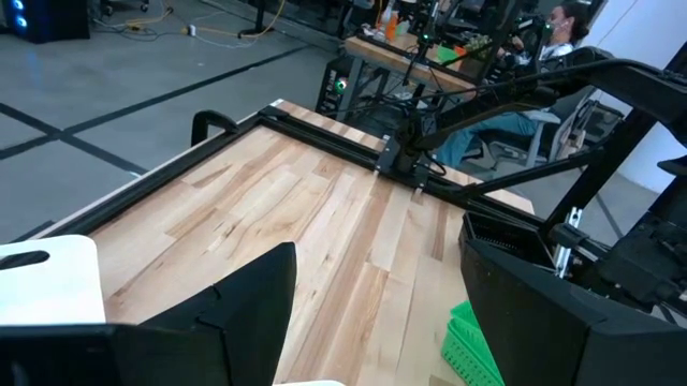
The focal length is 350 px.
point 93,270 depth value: 0.4 m.
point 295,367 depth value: 0.4 m.
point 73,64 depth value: 2.6 m.
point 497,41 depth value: 2.0 m.
